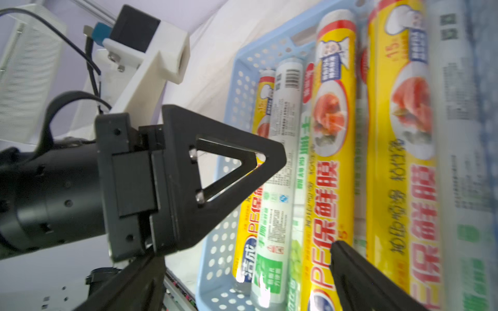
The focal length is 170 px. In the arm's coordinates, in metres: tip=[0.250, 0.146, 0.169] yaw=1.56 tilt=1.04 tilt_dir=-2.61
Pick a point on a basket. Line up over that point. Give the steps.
Basket: at (234, 107)
Spot straight below the gripper: (308, 242)
Gap right in the picture ≈ -0.098 m
Gap up in the picture ≈ 0.172 m
Picture right, in the arm's axes = (cos(yaw), sin(yaw)) = (cos(1.56), sin(1.56)) = (0.011, 1.000)
Picture up, in the arm's axes = (-sin(yaw), cos(yaw)) = (-1.000, 0.011)
Move = gap right × picture right + gap up × picture up = -0.098 × (0.011, 1.000) + 0.172 × (-1.000, 0.011) = (-0.173, -0.096) m
New position = tip + move = (0.250, 0.146) + (-0.173, -0.096) = (0.077, 0.050) m
Distance to move = √((-0.173)² + (-0.096)²) = 0.198 m
Lined up before moving (within 0.02 m)? 0.198 ≥ 0.02, so no
